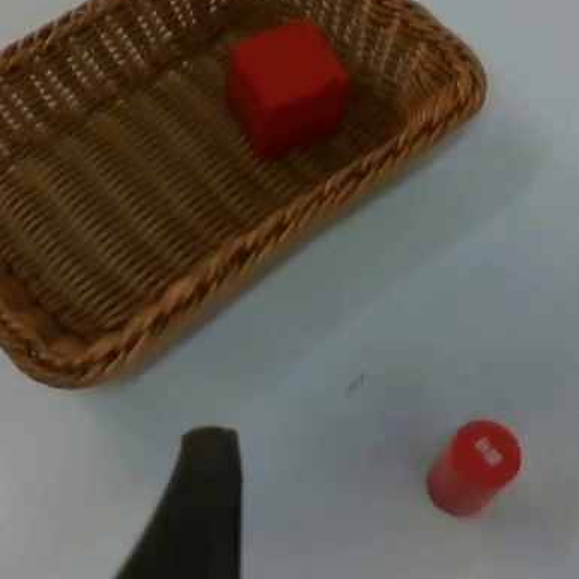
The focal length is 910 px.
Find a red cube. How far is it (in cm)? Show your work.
Location: (287, 83)
Opposite edges: (265, 32), (309, 142)
Size in pixels = √((309 − 265)² + (142 − 32)²) = 118 px
Real size ≈ 6.8 cm
Distance = focal length × real size / size in pixels = 910 × 6.8 / 118 = 52.4 cm
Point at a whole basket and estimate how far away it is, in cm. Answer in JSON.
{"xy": [77, 181], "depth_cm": 53.3}
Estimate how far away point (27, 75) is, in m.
0.521
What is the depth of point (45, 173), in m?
0.537
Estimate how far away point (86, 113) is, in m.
0.557
